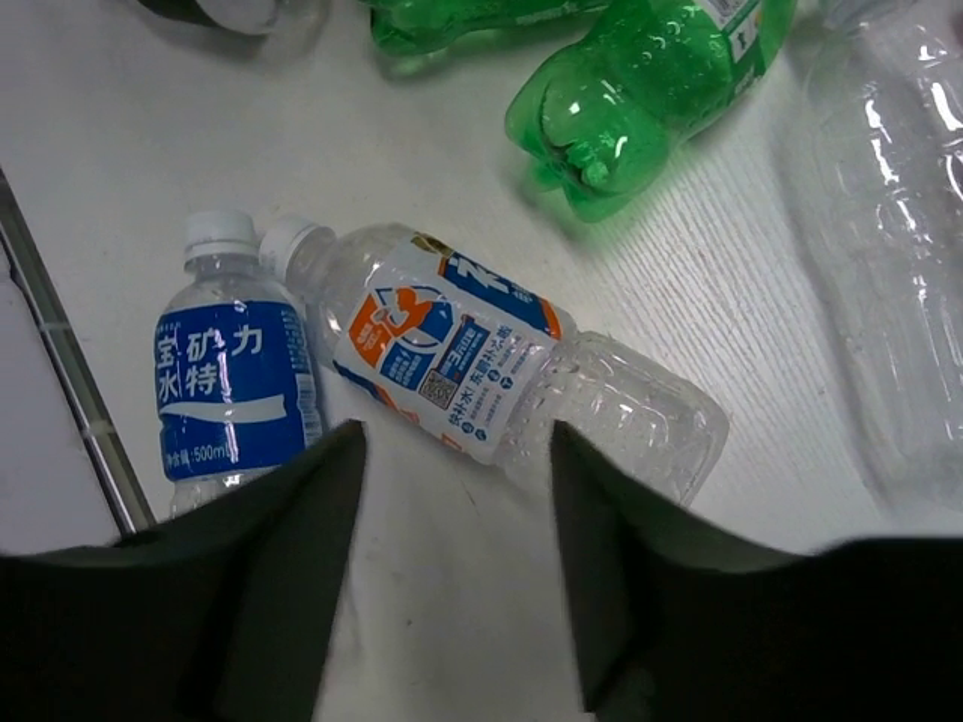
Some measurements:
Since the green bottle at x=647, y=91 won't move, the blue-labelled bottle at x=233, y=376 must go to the right in the image to meet it.
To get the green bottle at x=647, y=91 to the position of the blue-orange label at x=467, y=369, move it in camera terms 6 cm left, 10 cm down and 0 cm forward.
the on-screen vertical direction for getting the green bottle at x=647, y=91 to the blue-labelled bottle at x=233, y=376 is down
